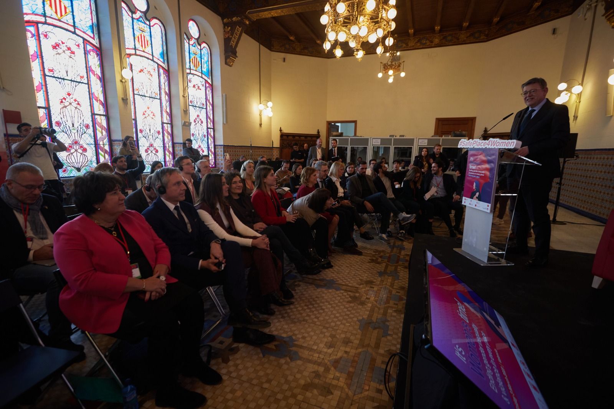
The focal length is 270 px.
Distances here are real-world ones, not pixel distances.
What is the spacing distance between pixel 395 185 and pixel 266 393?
446cm

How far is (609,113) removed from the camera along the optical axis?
5.41 m

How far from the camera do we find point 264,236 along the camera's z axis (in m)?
2.45

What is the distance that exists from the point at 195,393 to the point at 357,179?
149 inches

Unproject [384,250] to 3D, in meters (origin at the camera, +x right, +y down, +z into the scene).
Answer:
(1.12, 0.67, 3.98)

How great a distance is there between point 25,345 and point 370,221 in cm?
481

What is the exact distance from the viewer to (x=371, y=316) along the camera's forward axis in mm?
2352

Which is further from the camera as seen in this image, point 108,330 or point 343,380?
point 343,380

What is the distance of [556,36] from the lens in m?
8.13

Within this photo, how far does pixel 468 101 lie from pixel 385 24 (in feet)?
23.1

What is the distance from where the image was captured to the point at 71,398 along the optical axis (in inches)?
61.2

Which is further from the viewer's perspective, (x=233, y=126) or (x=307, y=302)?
(x=233, y=126)

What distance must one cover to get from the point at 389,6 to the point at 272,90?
23.3 ft

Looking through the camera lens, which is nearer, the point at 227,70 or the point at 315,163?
the point at 315,163

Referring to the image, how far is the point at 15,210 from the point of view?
6.40ft

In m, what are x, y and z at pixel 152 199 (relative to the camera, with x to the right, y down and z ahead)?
(-1.55, -0.05, 2.76)

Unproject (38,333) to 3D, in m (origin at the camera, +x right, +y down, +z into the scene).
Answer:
(-1.63, 0.78, 1.66)

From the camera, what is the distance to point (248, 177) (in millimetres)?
3674

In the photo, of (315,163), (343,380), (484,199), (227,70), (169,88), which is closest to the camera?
(343,380)

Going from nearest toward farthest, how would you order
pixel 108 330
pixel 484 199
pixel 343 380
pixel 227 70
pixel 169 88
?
pixel 108 330 → pixel 343 380 → pixel 484 199 → pixel 169 88 → pixel 227 70

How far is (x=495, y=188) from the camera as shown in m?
2.11

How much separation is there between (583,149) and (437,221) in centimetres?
402

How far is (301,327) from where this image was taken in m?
2.21
